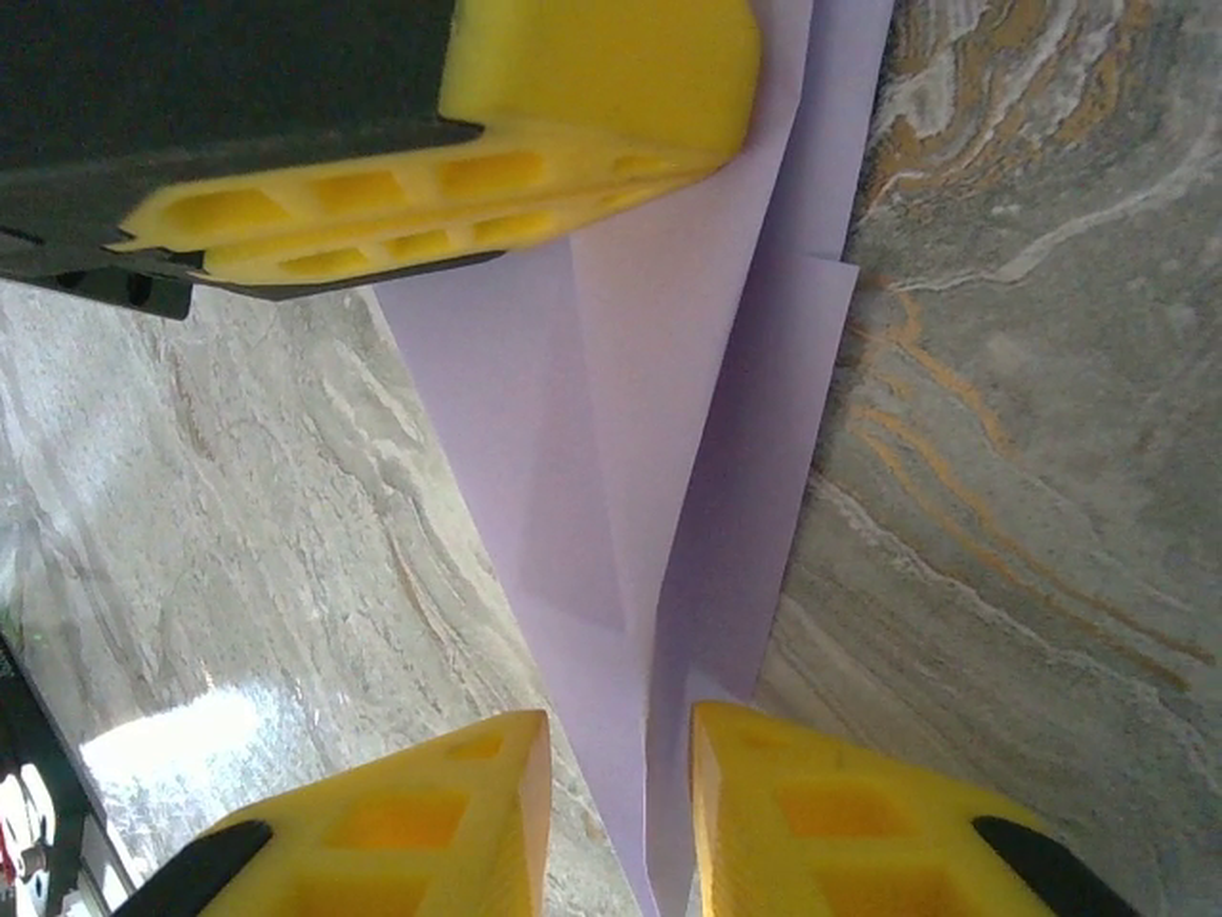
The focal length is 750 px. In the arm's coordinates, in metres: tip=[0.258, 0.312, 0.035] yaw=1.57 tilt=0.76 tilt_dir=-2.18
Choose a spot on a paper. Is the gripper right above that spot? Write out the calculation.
Paper: at (566, 358)
Spot straight below the gripper: (698, 699)
Offset right in the picture ≈ -0.020 m
Offset up in the picture ≈ 0.051 m
Picture right, in the arm's axes = (cos(yaw), sin(yaw)) = (cos(1.57), sin(1.57)) = (0.001, 1.000)
Picture up, in the arm's axes = (-sin(yaw), cos(yaw)) = (-1.000, 0.001)
Move = offset right * picture right + offset up * picture up = -0.020 * (0.001, 1.000) + 0.051 * (-1.000, 0.001) = (-0.051, -0.020) m
Target = tip + move = (0.258, 0.312) + (-0.051, -0.020) = (0.207, 0.292) m
Distance to move = sqrt((-0.051)^2 + (-0.020)^2) = 0.055 m
Lined up (within 0.02 m)? 0.055 >= 0.02, so no
